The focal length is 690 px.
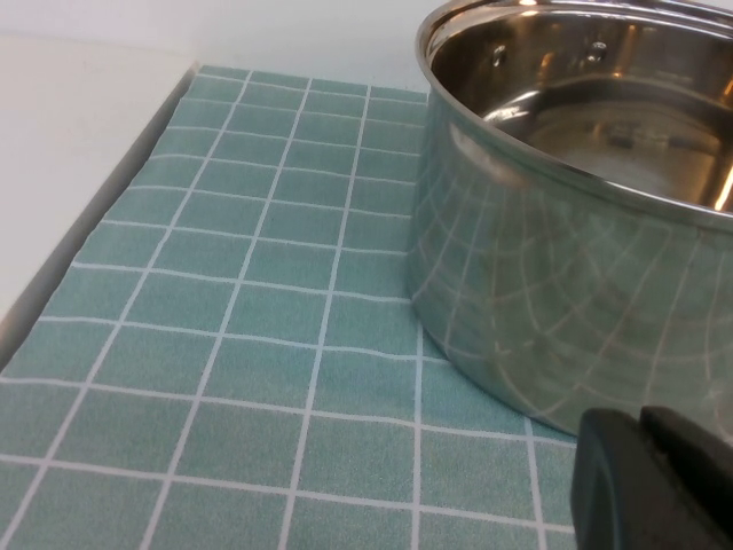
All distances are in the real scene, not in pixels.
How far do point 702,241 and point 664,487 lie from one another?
0.525ft

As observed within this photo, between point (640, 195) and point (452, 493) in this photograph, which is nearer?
point (640, 195)

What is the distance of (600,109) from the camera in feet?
1.444

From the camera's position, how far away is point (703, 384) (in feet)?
0.895

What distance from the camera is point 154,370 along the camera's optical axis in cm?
33.4

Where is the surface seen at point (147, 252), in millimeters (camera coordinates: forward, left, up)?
(406, 126, 19)

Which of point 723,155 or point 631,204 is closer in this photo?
point 631,204

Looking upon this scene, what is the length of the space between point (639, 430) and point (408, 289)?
0.292 meters

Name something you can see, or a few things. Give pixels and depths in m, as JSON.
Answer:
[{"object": "steel pot", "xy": [550, 262], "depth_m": 0.264}]

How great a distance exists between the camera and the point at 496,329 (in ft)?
1.003

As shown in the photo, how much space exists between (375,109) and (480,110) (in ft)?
0.619

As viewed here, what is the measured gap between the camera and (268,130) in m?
0.538

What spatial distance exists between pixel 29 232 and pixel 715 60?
412 mm

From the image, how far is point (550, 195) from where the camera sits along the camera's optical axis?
0.245 metres

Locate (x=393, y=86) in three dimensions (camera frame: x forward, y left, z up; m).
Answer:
(0.623, -0.028, 0.178)

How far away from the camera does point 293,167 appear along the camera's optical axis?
1.627 ft

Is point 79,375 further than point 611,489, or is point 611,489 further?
point 79,375

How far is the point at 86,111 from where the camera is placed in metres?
0.530
